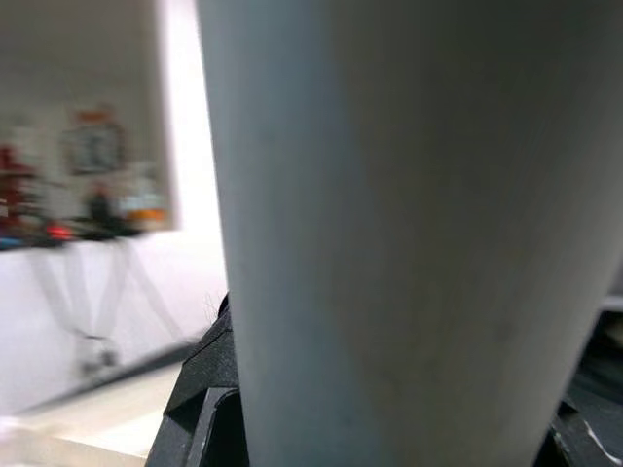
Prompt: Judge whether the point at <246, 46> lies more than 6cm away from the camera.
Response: no

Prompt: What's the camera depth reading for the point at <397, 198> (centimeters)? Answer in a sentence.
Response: From the viewpoint of this photo, the point at <397, 198> is 4.3cm away.

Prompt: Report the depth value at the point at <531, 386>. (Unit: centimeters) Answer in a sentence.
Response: The distance from the camera to the point at <531, 386> comes out to 5.3cm.

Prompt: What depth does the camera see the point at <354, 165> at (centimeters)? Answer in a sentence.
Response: The range from the camera to the point at <354, 165> is 4.3cm.

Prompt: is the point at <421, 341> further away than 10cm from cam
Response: no

